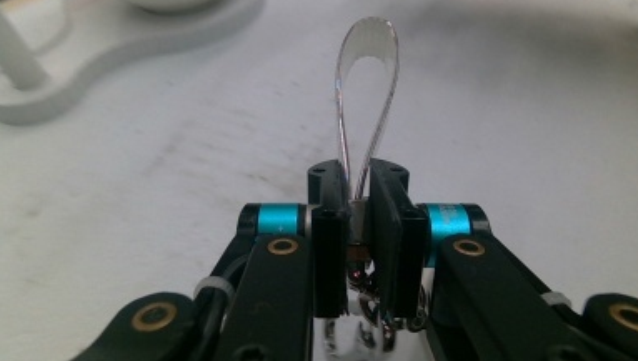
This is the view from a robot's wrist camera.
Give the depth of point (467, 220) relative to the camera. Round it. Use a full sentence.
Seen from the camera, point (467, 220) lies at a depth of 8 centimetres.
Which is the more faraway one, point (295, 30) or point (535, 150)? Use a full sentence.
Between point (295, 30) and point (535, 150), the one lying at greater depth is point (295, 30).
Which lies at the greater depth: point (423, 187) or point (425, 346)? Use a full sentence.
For point (423, 187) versus point (425, 346), the deeper object is point (423, 187).
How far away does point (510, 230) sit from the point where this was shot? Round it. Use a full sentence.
As far as I can tell, point (510, 230) is 18 centimetres from the camera.
